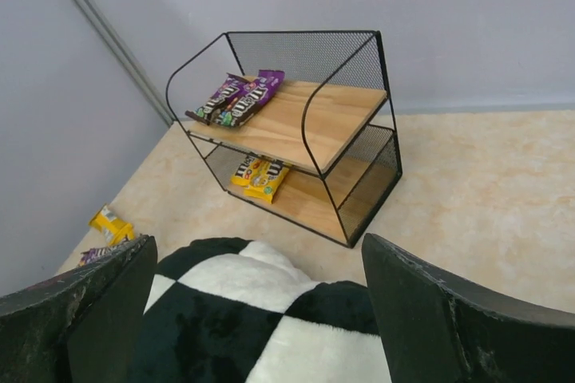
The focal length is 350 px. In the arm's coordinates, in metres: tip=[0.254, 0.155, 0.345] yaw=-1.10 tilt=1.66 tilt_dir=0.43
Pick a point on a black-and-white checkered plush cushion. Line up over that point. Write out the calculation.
Black-and-white checkered plush cushion: pixel (247, 323)
Going straight down, the gripper lands at: (340, 363)
Error right in the image ~ -0.077 m
Error up in the image ~ 0.047 m
Image right, in the arm's axes = (cos(yaw), sin(yaw)) = (cos(-1.10), sin(-1.10)) = (0.454, -0.891)
Image up, in the arm's axes = (-sin(yaw), cos(yaw)) = (0.891, 0.454)
Move = error right * image right + error up * image up = -0.077 * (0.454, -0.891) + 0.047 * (0.891, 0.454) = (0.007, 0.090) m
Goal = tip + move = (0.254, 0.155) + (0.007, 0.090) = (0.261, 0.245) m
Length of the move = sqrt(0.007**2 + 0.090**2) = 0.090 m
Lined up before the move (within 0.02 m)? 0.090 >= 0.02, so no
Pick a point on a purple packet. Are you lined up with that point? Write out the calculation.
Purple packet: pixel (259, 89)
Going straight down, the gripper lands at: (340, 363)
Error right in the image ~ -0.059 m
Error up in the image ~ 0.411 m
Image right, in the arm's axes = (cos(yaw), sin(yaw)) = (cos(-1.10), sin(-1.10)) = (0.454, -0.891)
Image up, in the arm's axes = (-sin(yaw), cos(yaw)) = (0.891, 0.454)
Move = error right * image right + error up * image up = -0.059 * (0.454, -0.891) + 0.411 * (0.891, 0.454) = (0.339, 0.239) m
Goal = tip + move = (0.254, 0.155) + (0.339, 0.239) = (0.593, 0.394) m
Length of the move = sqrt(0.339**2 + 0.239**2) = 0.415 m
Lined up (within 0.02 m)? 0.415 >= 0.02, so no
